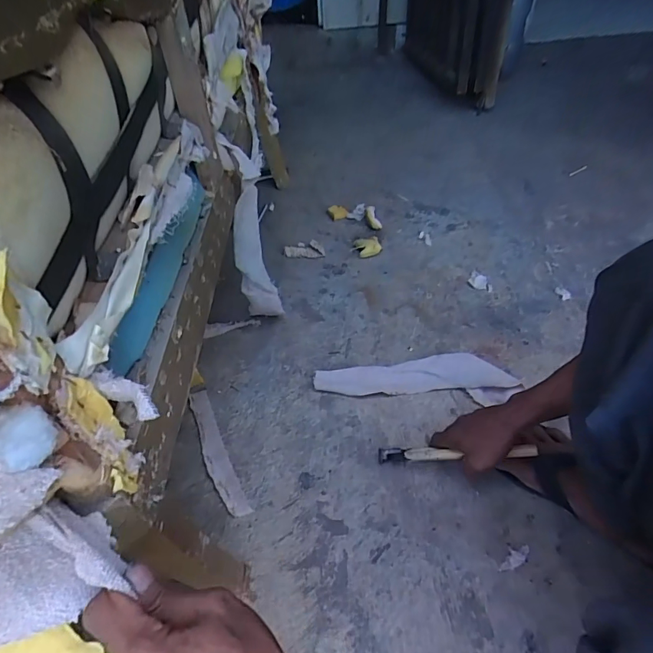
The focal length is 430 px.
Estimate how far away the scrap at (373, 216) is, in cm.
109.0
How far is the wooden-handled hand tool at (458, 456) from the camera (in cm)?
62.6
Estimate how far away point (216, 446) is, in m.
0.694
